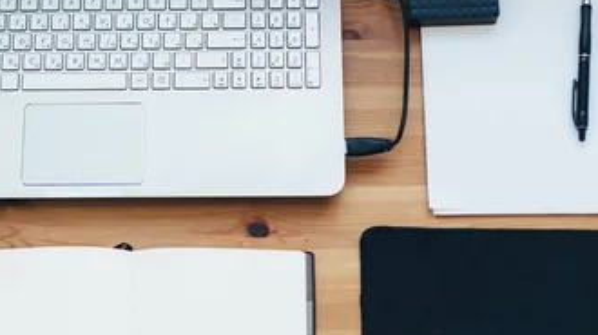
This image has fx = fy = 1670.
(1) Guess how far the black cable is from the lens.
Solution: 1.51 m
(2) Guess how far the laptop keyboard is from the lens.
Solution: 1.48 m
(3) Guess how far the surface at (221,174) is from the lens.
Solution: 1.44 m
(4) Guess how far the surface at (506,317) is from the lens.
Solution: 1.43 m
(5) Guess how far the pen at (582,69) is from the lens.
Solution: 1.47 m
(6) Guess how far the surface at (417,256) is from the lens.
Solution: 1.45 m
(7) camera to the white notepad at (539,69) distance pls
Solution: 1.48 m
